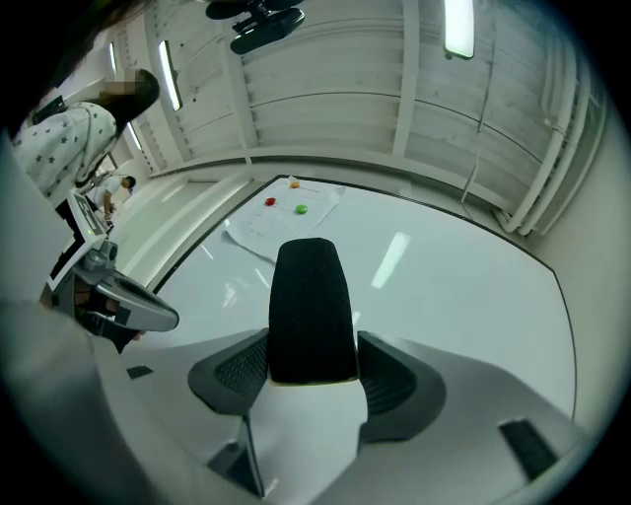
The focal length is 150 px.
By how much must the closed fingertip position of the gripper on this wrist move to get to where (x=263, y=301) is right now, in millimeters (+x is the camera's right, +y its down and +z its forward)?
(-71, 21, 108)

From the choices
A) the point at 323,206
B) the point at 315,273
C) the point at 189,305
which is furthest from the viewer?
the point at 323,206

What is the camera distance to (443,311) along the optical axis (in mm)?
180

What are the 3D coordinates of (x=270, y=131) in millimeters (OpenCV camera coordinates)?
(-566, -1546, 1541)

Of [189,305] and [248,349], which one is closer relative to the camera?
[248,349]

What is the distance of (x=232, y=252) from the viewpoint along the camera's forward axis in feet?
0.934

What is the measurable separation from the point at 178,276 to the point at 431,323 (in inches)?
18.80

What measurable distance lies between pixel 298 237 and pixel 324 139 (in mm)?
1637

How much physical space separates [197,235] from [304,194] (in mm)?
1369

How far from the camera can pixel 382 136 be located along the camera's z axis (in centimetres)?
113.5

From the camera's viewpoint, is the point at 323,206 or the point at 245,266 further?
the point at 323,206

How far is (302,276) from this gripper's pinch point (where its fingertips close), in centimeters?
3.6

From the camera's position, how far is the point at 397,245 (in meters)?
0.269

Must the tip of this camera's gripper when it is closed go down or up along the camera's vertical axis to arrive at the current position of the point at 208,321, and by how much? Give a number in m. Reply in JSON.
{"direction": "down", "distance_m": 0.056}

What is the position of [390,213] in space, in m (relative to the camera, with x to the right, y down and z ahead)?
(0.186, -0.097, 0.336)

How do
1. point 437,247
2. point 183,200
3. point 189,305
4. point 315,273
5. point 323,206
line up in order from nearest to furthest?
point 315,273, point 189,305, point 437,247, point 323,206, point 183,200

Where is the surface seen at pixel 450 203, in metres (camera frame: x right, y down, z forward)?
(1.184, -0.435, 1.005)

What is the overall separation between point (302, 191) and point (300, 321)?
400mm

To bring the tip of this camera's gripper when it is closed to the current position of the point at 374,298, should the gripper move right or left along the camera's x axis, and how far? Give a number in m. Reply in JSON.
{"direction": "right", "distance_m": 0.094}

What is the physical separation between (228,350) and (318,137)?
188.3cm

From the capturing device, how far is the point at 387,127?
1.052m

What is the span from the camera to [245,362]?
0.064m

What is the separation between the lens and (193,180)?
2349mm

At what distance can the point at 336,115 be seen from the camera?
1.159m

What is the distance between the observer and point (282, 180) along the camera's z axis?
49.5 cm

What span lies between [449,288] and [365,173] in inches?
54.26

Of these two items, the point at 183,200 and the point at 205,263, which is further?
the point at 183,200
